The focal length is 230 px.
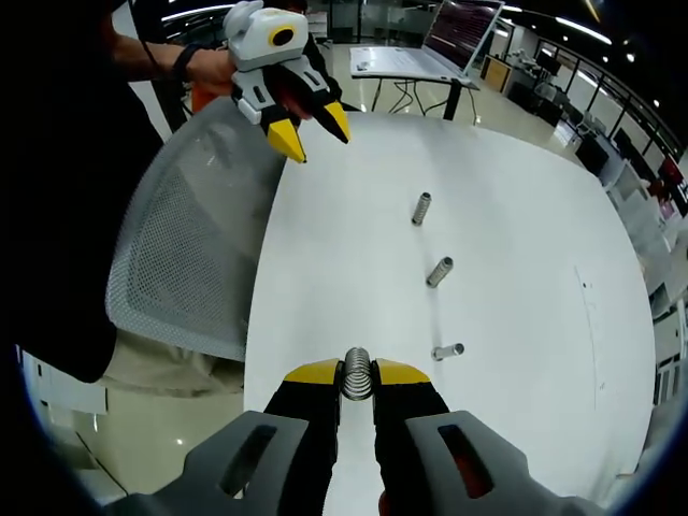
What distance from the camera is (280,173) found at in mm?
411

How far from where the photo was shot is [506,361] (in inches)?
8.86

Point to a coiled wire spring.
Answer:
[357, 373]

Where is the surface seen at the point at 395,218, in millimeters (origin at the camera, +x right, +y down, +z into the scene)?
(61, -63, 324)

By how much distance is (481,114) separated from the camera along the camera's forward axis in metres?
2.167

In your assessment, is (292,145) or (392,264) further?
(392,264)

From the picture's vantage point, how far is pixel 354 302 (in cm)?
26.5

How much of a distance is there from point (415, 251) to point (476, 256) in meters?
0.096

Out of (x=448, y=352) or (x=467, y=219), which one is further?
(x=467, y=219)

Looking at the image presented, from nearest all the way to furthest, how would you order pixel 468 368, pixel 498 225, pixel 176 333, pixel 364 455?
1. pixel 176 333
2. pixel 364 455
3. pixel 468 368
4. pixel 498 225

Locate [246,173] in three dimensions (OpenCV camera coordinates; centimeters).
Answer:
(-17.9, -15.0, 33.5)

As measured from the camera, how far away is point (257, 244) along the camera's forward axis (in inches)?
13.41

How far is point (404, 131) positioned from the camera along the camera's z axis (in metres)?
0.446

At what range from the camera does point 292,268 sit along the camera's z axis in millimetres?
286

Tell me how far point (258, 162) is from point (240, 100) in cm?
20.8

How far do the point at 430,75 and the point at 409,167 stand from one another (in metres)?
0.232

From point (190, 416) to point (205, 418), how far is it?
10.9 centimetres

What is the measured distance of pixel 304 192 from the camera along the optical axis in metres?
0.348
